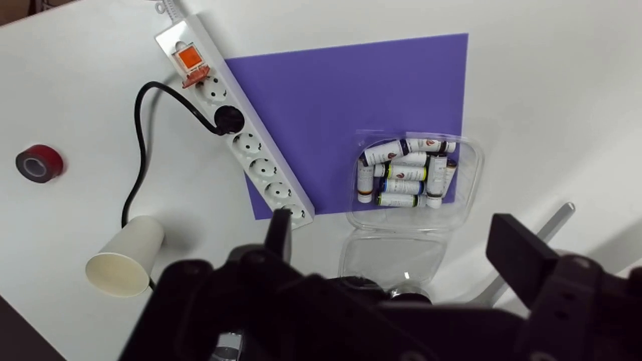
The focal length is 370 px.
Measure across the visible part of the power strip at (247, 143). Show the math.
Actual size ≈ 32.1 cm
Edges: (174, 24), (298, 227)
Size in pixels = sqrt((298 - 174)^2 + (227 - 24)^2) = 238 px
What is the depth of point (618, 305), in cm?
11.2
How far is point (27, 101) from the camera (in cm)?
51.2
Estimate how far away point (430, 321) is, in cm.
9.1
